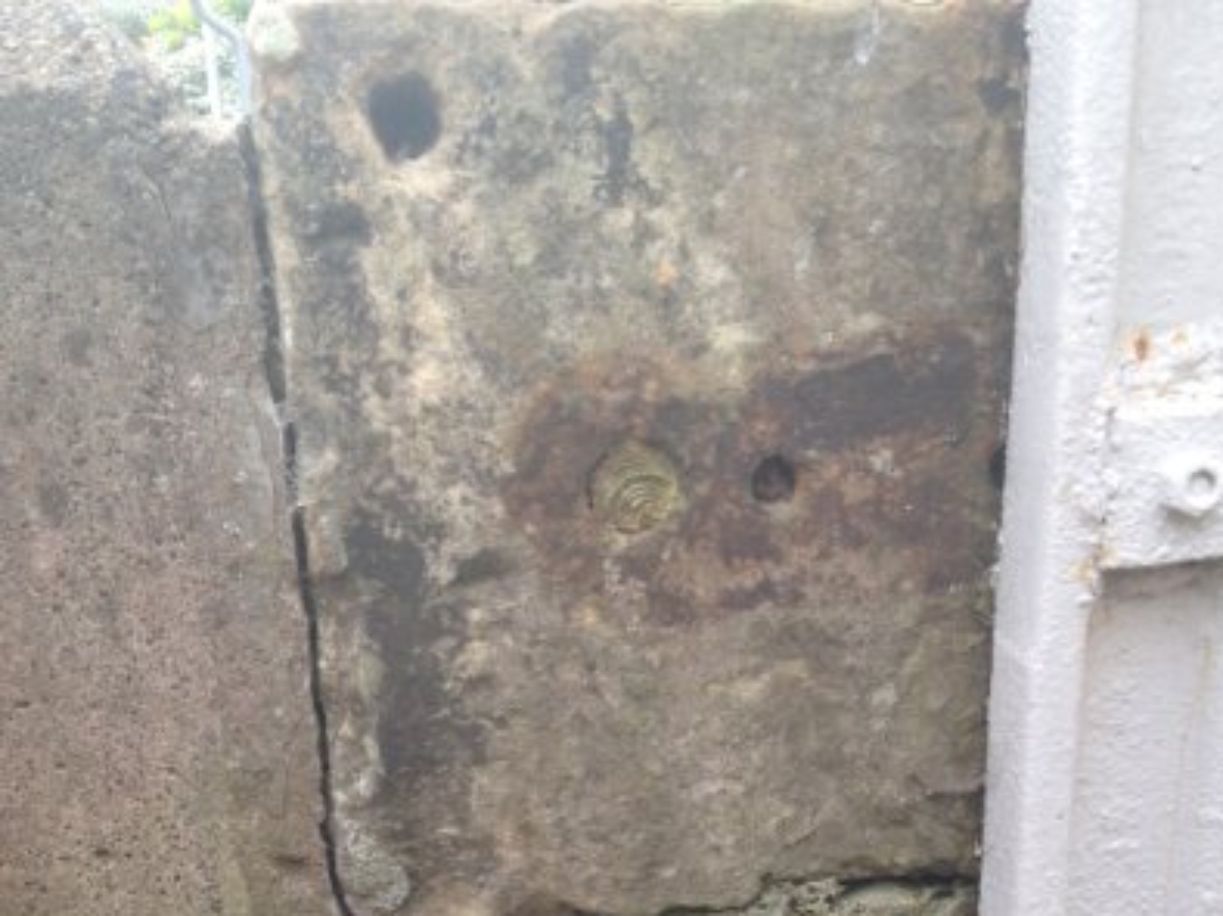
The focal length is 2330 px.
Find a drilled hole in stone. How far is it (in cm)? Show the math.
Pixel: (405, 116)
Edge pixels: (401, 76), (408, 156)
Size in the image = √((408 − 401)² + (156 − 76)²) = 80 px
True size ≈ 3.3 cm
Distance from the camera = focal length × true size ÷ size in the image = 2330 × 3.3 ÷ 80 = 96.1 cm
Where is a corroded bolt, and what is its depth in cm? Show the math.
Pixel: (634, 489)
Edge pixels: (588, 495), (678, 479)
Size in the image = √((678 − 588)² + (495 − 479)²) = 91 px
True size ≈ 3.9 cm
Distance from the camera = focal length × true size ÷ size in the image = 2330 × 3.9 ÷ 91 = 99.9 cm
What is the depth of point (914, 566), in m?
1.046
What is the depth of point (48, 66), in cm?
93.0
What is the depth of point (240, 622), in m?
0.997
